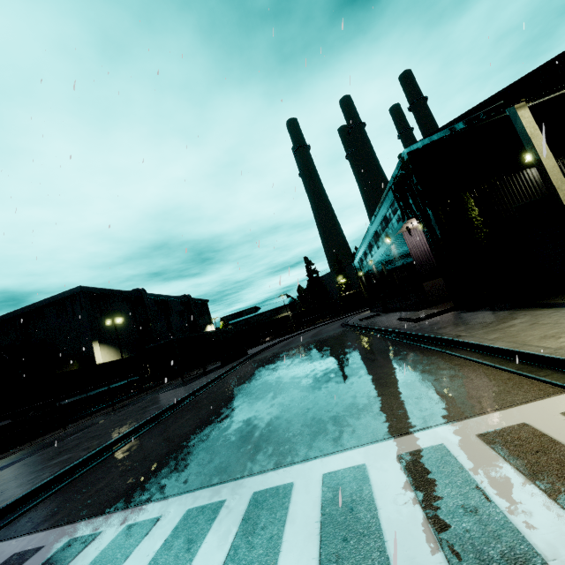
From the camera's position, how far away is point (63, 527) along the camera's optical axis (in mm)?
4961

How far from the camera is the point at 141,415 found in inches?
524

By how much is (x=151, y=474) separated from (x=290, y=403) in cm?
373

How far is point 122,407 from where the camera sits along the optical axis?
75.4 feet

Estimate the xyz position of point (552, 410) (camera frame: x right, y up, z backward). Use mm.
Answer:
(3552, -1680, -3721)

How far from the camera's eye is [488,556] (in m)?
2.14

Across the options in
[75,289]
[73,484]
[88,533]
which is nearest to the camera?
[88,533]

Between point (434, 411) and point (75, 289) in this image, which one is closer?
point (434, 411)

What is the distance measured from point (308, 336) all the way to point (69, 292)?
108 ft

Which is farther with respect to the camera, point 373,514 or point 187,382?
point 187,382

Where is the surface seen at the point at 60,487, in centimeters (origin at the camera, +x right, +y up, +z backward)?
(-557, -515, -709)

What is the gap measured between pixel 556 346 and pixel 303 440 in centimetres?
490

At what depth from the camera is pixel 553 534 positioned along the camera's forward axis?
2148 mm

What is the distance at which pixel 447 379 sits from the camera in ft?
19.7

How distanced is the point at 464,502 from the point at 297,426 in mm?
3805

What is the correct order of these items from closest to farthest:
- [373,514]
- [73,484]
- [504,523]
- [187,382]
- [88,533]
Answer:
[504,523]
[373,514]
[88,533]
[73,484]
[187,382]

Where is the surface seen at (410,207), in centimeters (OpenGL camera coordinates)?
(676, 397, -1487)

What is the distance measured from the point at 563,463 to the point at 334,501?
2.36 metres

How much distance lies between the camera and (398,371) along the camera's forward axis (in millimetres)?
7758

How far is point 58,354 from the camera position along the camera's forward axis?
38.9 meters

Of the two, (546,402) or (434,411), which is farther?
(434,411)

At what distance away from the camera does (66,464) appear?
327 inches

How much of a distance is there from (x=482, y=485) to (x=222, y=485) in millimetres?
3687
